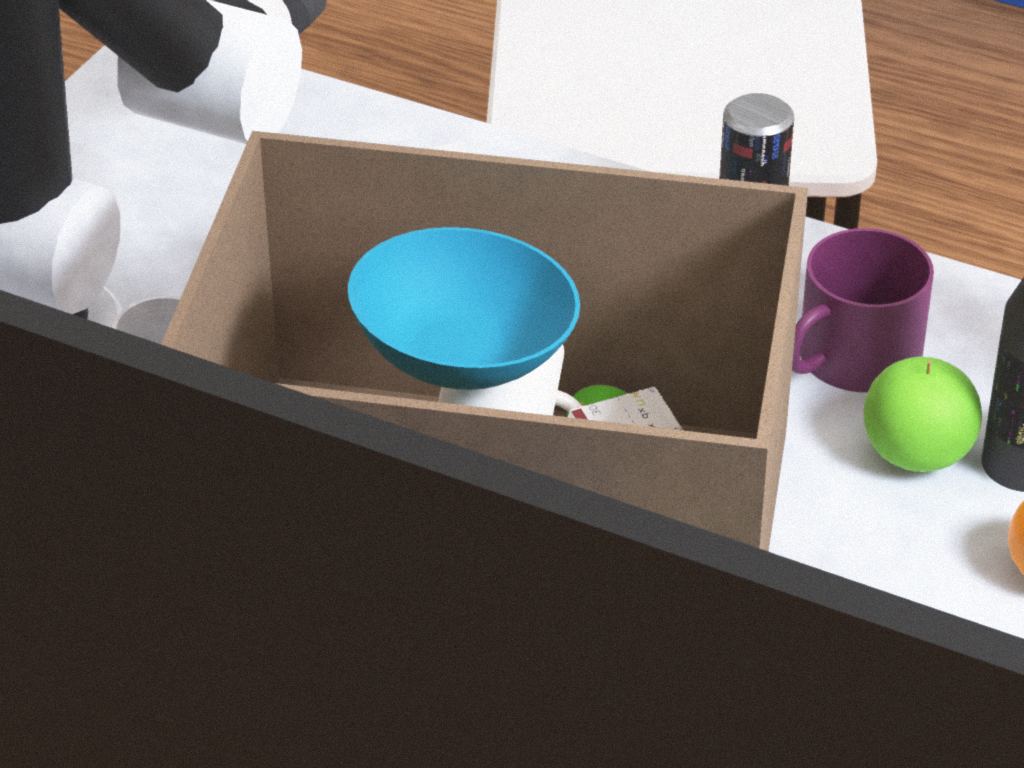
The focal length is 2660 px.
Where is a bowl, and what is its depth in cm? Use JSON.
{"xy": [463, 306], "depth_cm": 178.6}
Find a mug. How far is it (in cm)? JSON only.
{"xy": [859, 330], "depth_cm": 190.9}
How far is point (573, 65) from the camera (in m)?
3.109
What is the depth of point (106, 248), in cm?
191.3
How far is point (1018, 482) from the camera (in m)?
1.862
